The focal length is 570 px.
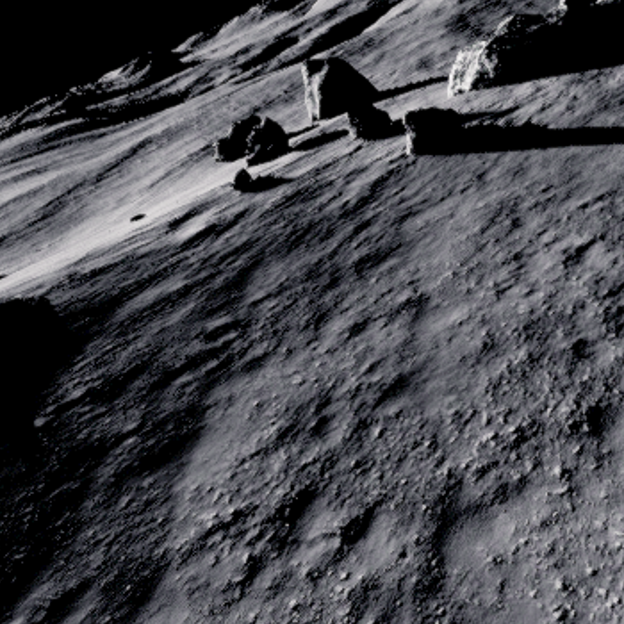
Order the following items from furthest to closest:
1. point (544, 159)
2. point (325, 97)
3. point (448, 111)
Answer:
point (325, 97) > point (448, 111) > point (544, 159)

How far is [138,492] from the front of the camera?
9860 mm

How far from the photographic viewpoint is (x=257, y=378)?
36.0ft

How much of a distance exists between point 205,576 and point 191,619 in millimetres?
508

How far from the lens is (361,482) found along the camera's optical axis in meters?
8.04

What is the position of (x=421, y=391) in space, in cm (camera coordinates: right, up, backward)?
(171, -119, -881)

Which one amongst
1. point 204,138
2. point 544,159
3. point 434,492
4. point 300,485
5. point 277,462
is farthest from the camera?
point 204,138

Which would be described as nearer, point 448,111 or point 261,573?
point 261,573

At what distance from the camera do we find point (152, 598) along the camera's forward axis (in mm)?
8219

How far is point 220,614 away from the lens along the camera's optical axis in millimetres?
7545

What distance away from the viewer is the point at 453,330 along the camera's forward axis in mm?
9562

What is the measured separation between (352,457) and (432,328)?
2697 millimetres

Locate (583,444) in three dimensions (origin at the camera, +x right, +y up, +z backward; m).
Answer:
(3.36, -1.63, -6.84)

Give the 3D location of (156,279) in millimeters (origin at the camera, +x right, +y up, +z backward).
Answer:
(-4232, 1015, -16776)

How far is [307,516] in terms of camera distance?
8.04 meters

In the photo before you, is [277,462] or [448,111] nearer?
[277,462]

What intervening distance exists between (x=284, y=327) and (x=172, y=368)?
2.41 metres

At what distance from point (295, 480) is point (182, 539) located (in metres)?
1.71

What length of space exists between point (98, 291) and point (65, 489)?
791cm

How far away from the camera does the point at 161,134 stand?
76490 mm

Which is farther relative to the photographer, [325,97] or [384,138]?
[325,97]

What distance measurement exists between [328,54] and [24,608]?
77.1m

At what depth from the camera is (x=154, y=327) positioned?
14.1 metres
